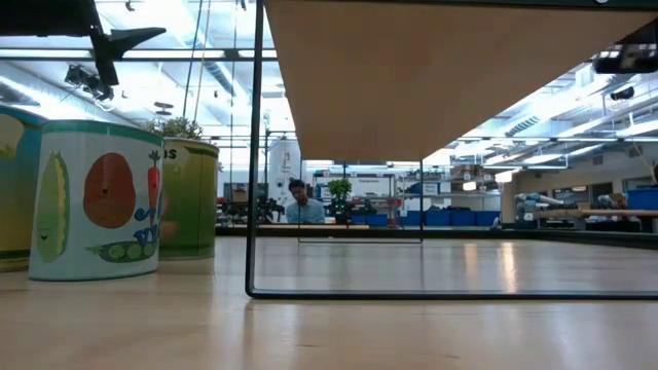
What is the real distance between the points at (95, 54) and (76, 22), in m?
0.051
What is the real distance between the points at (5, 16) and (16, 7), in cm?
1.6
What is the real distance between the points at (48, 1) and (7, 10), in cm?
4.1
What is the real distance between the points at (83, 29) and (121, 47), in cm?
4.4
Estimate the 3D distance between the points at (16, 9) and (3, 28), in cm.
2.8
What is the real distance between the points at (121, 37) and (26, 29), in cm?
9.8
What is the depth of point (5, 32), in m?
0.393
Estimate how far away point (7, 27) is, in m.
0.387
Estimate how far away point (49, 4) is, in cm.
39.4
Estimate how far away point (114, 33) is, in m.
0.466
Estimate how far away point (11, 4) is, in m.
0.377
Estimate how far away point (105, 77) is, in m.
0.459
